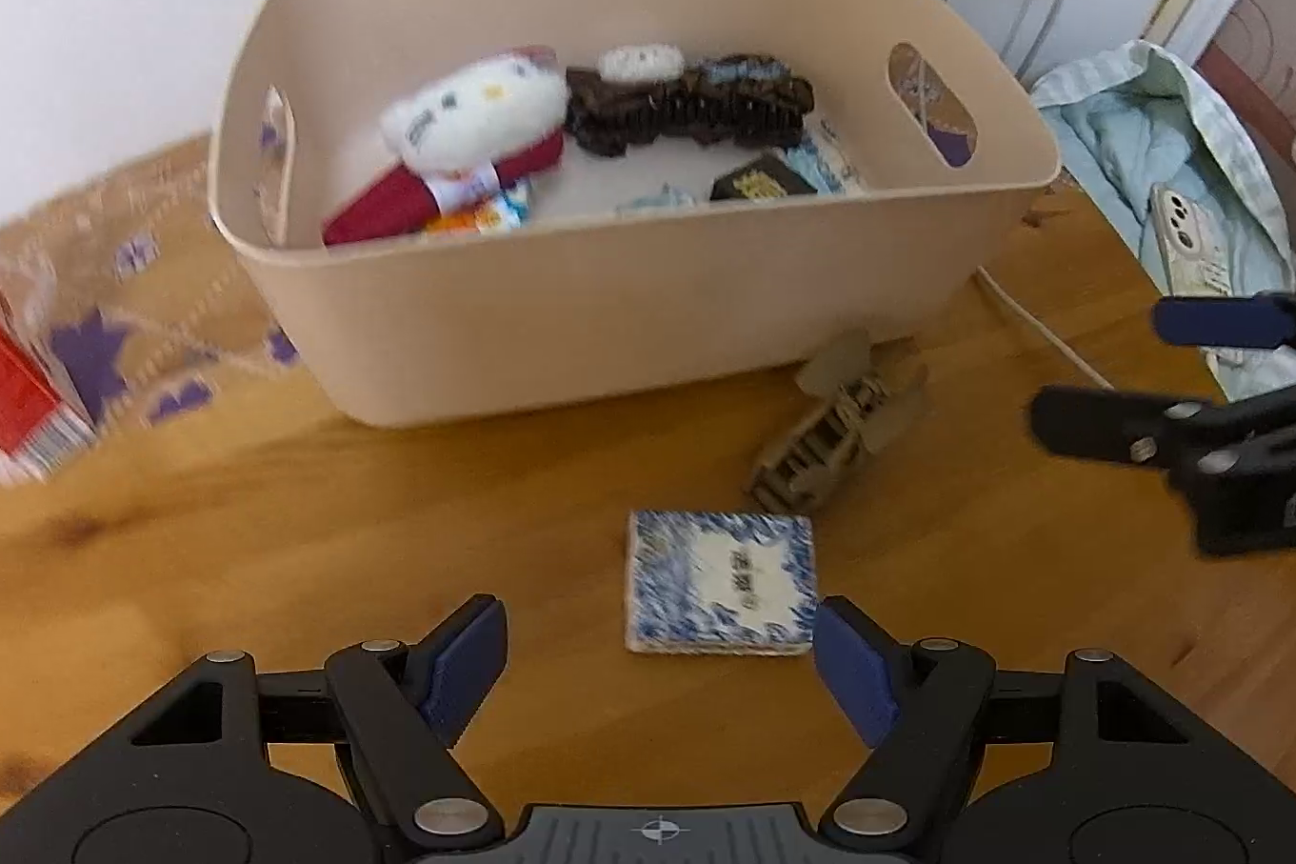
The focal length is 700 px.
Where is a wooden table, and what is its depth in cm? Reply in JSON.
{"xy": [283, 541], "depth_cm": 25.3}
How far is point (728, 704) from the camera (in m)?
0.243
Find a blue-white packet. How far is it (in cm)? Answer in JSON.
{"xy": [718, 584], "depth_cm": 25.5}
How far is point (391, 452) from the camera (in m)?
0.274
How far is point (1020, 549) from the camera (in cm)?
27.7
